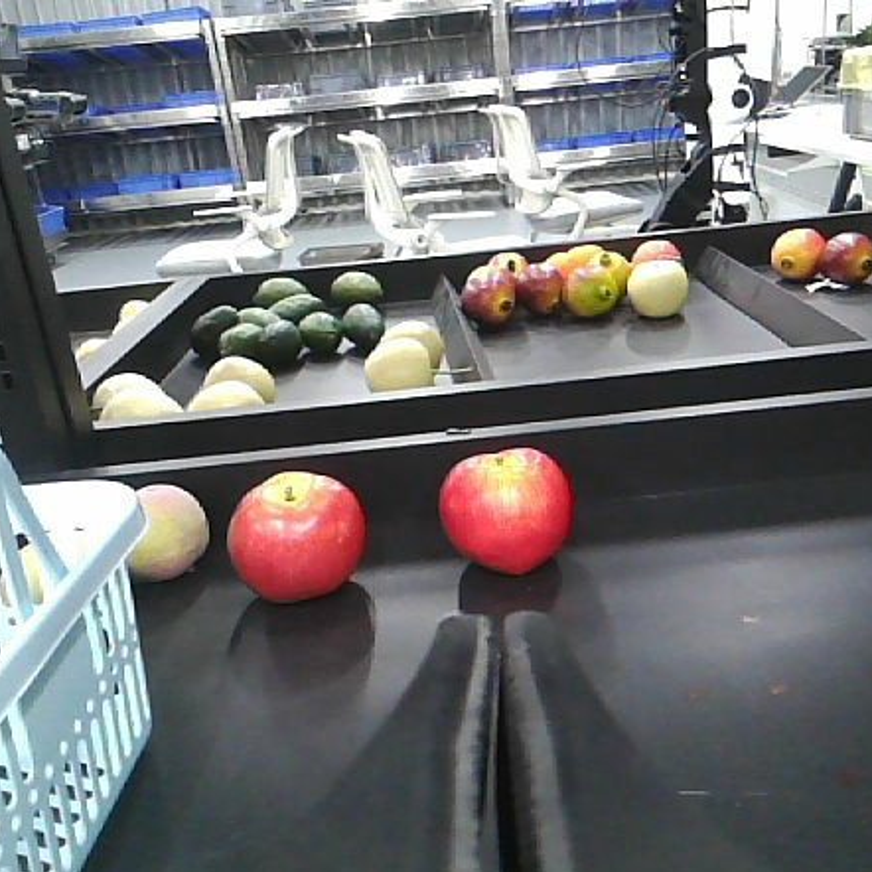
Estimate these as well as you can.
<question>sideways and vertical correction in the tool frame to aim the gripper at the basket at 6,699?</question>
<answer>left by 7.3 inches / down by 6.3 inches</answer>
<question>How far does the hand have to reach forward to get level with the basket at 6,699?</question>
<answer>approximately 8.8 inches</answer>
